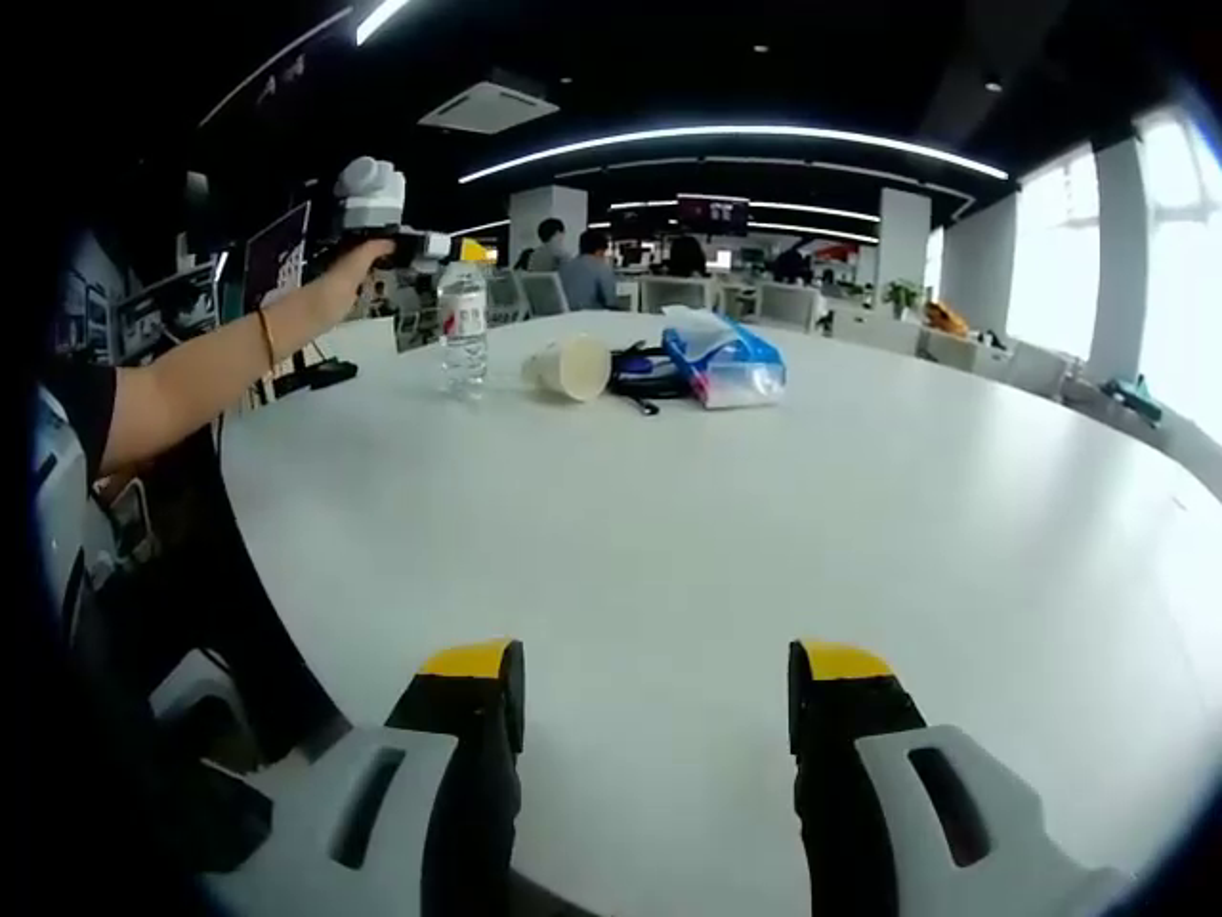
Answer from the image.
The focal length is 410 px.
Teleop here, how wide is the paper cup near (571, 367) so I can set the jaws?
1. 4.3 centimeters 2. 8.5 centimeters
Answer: 2
